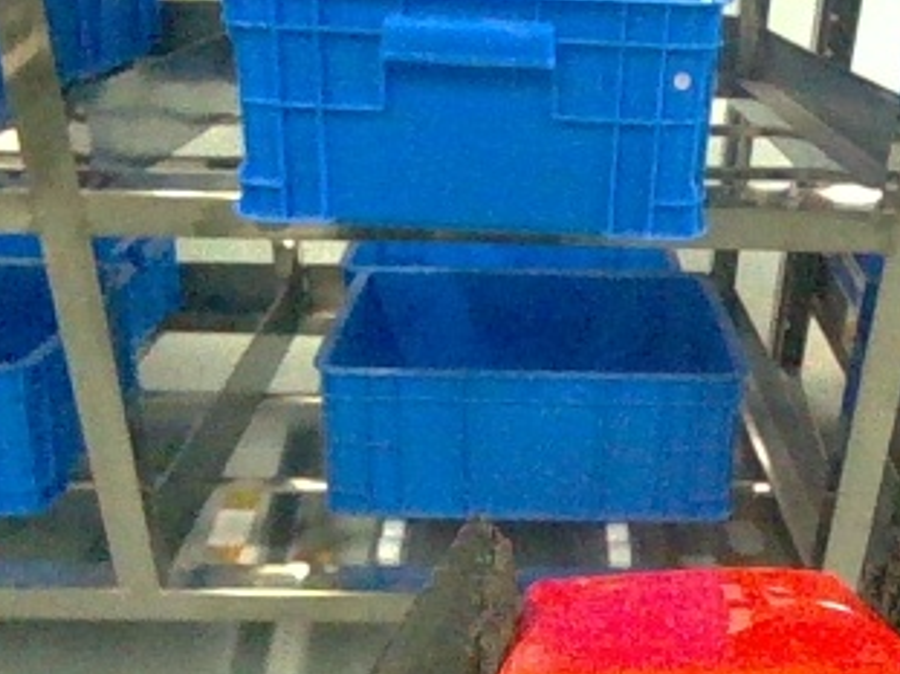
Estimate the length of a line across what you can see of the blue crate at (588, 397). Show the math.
Physical size ≈ 40.0 cm
Edges: (324, 392), (738, 400)
Size in pixels = √((738 − 324)² + (400 − 392)²) = 414 px
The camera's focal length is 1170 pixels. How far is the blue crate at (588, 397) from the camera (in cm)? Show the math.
Distance from the camera = focal length × physical size ÷ size in pixels = 1170 × 40.0 ÷ 414 = 113.0 cm
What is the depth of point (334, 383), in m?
1.12
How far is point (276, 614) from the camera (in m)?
1.10
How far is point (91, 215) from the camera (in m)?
0.87
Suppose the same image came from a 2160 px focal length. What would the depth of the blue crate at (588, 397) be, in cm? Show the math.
Distance from the camera = focal length × physical size ÷ size in pixels = 2160 × 40.0 ÷ 414 = 208.7 cm
